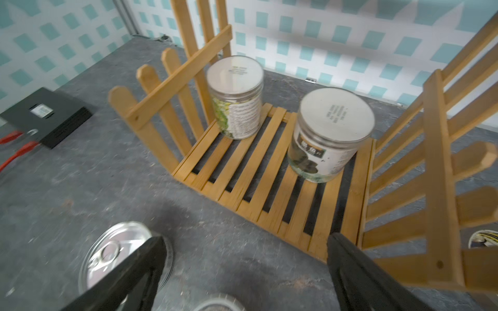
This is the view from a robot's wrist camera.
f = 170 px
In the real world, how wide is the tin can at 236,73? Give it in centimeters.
7.6
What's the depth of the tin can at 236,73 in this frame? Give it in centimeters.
25.7
